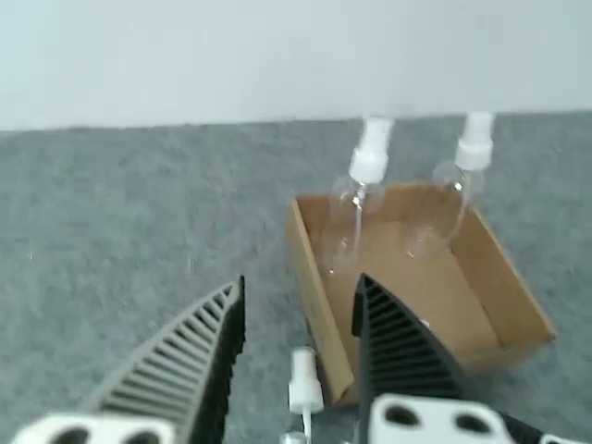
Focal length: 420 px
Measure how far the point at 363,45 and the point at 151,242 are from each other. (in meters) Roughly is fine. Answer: About 0.29 m.
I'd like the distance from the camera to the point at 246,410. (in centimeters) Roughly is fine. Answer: About 28 cm.
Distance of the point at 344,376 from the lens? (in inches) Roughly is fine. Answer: About 10 in.
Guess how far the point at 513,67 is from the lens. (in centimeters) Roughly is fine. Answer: About 47 cm.
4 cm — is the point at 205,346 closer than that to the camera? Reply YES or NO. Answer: NO.
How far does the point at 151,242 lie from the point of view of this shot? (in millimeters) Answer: About 347 mm.
